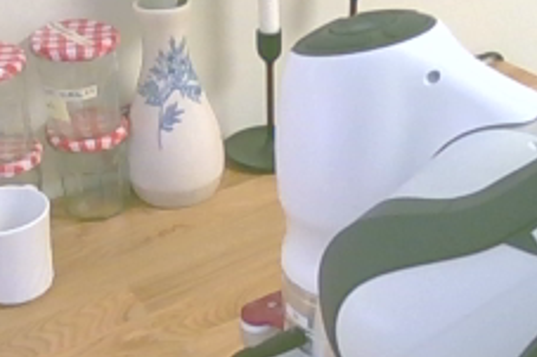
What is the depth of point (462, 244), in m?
0.329
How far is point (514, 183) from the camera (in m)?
0.325
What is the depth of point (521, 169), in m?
0.374
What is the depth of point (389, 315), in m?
0.349
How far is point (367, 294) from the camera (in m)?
0.354
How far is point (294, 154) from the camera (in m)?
0.446
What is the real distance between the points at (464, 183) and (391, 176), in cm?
7.3
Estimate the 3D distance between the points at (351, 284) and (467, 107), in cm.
11.0
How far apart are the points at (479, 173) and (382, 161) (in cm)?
6.6
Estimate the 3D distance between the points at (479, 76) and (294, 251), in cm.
12.9
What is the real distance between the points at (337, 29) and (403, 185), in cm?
8.1
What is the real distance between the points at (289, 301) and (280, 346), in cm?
2.5
